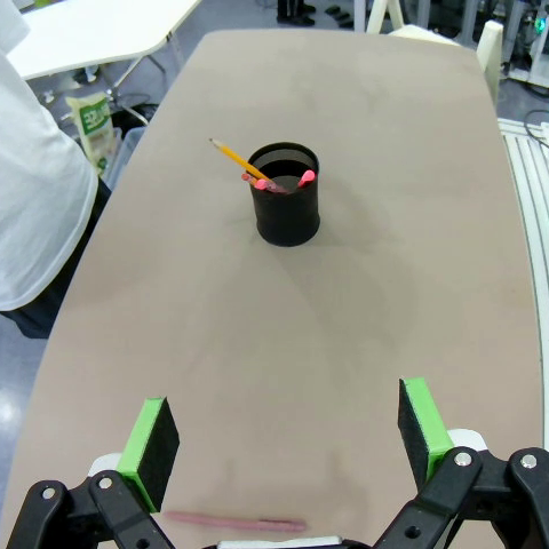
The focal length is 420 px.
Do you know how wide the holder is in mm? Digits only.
73
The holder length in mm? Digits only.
128
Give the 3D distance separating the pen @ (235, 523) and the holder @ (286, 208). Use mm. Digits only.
337
